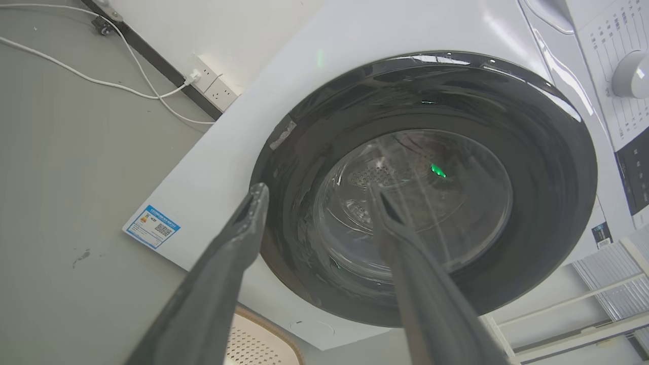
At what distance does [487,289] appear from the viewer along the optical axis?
420 mm

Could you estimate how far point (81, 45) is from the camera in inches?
29.41

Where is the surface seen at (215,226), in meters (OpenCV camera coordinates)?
(-0.201, 0.100, 0.466)

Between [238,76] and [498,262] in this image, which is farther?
[238,76]

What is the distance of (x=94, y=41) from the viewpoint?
799 millimetres

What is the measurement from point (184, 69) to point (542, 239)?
1.175m

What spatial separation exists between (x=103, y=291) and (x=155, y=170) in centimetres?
34.8

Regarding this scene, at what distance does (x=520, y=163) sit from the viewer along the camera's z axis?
0.324 meters

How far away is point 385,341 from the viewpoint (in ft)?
2.962

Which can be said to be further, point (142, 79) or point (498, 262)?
point (142, 79)

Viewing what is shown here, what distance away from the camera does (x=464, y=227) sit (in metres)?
0.440

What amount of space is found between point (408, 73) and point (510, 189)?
0.239 metres

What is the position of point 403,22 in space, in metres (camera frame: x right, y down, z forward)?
(0.086, -0.162, 0.265)

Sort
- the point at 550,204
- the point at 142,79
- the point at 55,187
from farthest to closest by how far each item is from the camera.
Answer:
1. the point at 142,79
2. the point at 55,187
3. the point at 550,204

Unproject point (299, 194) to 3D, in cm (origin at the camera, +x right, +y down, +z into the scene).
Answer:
(-3.6, 3.2, 37.4)

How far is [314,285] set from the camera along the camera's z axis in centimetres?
45.1

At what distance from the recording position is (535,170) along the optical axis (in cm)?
32.1

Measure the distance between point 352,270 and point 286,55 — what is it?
14.65 inches

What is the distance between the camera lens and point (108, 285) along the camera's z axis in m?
0.455

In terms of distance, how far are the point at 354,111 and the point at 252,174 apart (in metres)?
0.169

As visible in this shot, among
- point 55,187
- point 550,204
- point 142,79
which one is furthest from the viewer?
point 142,79

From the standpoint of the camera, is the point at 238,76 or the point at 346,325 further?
the point at 238,76

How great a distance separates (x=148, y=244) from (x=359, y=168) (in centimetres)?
48.0
